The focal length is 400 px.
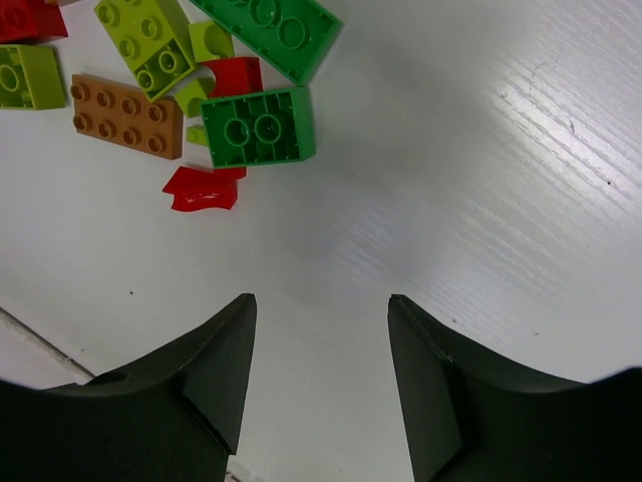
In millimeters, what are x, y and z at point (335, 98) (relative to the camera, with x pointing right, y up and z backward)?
(3, 69, -185)

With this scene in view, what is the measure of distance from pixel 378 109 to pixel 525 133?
0.211 ft

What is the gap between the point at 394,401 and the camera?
245 mm

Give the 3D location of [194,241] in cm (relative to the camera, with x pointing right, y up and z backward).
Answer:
(-8.2, 0.3, -24.1)

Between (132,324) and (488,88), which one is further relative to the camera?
(132,324)

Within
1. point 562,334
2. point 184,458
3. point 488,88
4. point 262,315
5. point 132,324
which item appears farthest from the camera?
point 132,324

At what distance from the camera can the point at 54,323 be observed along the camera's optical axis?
0.312 m

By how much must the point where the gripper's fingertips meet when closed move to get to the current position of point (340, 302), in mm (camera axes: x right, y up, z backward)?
(10, -11, -79)

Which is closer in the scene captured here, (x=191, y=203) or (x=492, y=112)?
(x=492, y=112)

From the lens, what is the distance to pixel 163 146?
0.683ft

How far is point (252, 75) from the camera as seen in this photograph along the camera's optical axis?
0.183m

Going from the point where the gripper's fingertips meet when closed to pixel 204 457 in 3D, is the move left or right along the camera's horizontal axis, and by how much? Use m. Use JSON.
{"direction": "left", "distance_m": 0.024}

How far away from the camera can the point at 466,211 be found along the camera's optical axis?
0.188 metres

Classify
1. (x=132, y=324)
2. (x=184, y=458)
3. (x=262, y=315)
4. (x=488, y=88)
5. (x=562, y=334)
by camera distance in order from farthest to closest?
(x=132, y=324)
(x=262, y=315)
(x=562, y=334)
(x=488, y=88)
(x=184, y=458)

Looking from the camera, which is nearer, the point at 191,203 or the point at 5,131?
the point at 191,203

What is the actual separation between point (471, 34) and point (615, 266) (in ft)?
0.399

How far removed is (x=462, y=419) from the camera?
0.233 ft

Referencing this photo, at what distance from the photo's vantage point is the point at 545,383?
6.8 centimetres

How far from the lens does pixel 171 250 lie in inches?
9.80

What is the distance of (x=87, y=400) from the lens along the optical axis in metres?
0.044

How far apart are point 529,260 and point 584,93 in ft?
0.248

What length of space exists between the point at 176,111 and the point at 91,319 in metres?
0.186

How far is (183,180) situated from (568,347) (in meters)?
0.218

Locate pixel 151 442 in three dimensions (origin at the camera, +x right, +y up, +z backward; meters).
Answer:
(-0.027, -0.030, -0.060)

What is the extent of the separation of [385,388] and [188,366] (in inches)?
7.29

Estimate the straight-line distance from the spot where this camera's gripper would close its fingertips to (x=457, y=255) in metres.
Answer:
0.085

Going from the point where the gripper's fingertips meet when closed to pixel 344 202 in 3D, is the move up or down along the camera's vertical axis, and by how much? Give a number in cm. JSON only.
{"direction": "up", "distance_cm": 4.4}
